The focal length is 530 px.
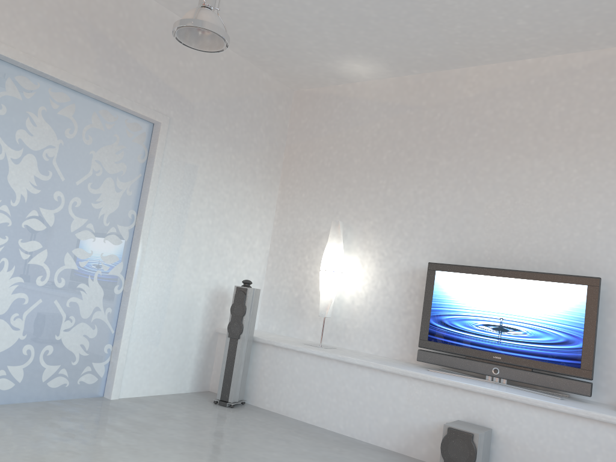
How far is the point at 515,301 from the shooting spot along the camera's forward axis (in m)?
4.27

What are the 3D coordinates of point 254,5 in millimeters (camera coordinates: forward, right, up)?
(4579, -462, 1934)

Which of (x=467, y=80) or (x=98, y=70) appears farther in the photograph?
(x=467, y=80)

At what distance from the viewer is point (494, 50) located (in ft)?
15.6

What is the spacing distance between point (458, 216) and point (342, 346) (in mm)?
1724

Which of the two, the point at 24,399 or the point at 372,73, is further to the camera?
the point at 372,73

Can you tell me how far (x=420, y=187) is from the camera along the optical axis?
205 inches

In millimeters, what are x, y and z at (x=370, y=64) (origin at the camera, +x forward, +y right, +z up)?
(5385, 629, 1679)

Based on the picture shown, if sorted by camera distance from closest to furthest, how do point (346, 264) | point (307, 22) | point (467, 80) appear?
point (307, 22) → point (467, 80) → point (346, 264)

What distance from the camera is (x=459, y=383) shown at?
13.1 feet

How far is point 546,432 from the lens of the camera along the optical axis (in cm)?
365

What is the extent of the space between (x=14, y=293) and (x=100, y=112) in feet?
5.27

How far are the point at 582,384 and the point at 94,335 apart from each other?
3.88m

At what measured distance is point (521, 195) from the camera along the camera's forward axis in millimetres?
4621

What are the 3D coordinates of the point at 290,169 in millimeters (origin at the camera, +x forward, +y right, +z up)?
(6206, -199, 717)

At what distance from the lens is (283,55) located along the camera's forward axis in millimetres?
5476

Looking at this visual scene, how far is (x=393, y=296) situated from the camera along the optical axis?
516 cm

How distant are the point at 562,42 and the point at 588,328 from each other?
7.69ft

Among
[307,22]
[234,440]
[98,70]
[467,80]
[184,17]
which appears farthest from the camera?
[467,80]

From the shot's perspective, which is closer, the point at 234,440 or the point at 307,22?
the point at 234,440

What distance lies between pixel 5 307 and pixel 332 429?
279cm

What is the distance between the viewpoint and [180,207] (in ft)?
16.7

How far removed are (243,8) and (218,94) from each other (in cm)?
100
